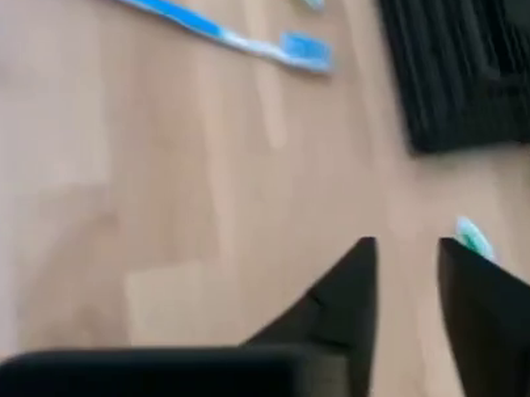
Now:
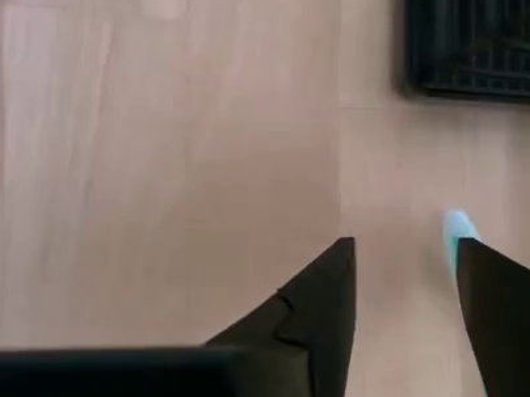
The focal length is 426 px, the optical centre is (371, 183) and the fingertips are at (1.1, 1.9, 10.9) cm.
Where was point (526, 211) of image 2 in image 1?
[514, 212]
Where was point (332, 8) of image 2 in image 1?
[363, 115]
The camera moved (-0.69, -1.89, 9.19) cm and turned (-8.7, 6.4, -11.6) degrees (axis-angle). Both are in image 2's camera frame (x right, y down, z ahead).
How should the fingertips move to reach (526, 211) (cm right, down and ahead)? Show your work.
In image 1: (514, 212)
Lens distortion: small
Without the rotation = (514, 212) rotated by (8.7, -6.4, 11.6) degrees = (461, 170)
Parallax in x = 461 - 526 = -65 px
Pixels from centre = 461 - 371 = 90 px
Depth = (focal length * move right - pixels from centre * move ahead) / parallax = (426 * (-0.69) - 90 * 9.19) / (-65) = (-293.94 - 827.1) / (-65) = -1121.04 / (-65) = 17.2 cm
Right of the camera = (x - centre x) * depth / focal length = (526 - 371) * 17.2 / 426 = 6.3 cm
Down from the camera = (y - centre y) * depth / focal length = (211 - 183) * 17.2 / 426 = 1.1 cm
From the fingertips = (right, down, depth) - fingertips = (6.3, 1.1, 17.2) - (1.1, 1.9, 10.9) = (5.2, -0.8, 6.3) cm
Between the fingers? no
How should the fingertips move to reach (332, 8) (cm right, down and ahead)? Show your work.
In image 1: (363, 115)
Lens distortion: small
Without the rotation = (363, 115) rotated by (8.7, -6.4, 11.6) degrees = (335, 41)
Parallax in y = 41 - 8 = 33 px
Pixels from centre = 41 - 183 = -142 px
Depth = (focal length * move down - pixels from centre * move ahead) / parallax = (426 * (-1.89) - (-142) * 9.19) / 33 = (-805.14 - (-1304.98)) / 33 = 499.84 / 33 = 15.1 cm
Right of the camera = (x - centre x) * depth / focal length = (332 - 371) * 15.1 / 426 = -1.4 cm
Down from the camera = (y - centre y) * depth / focal length = (8 - 183) * 15.1 / 426 = -6.2 cm
From the fingertips = (right, down, depth) - fingertips = (-1.4, -6.2, 15.1) - (1.1, 1.9, 10.9) = (-2.5, -8.1, 4.2) cm
Between the fingers? no
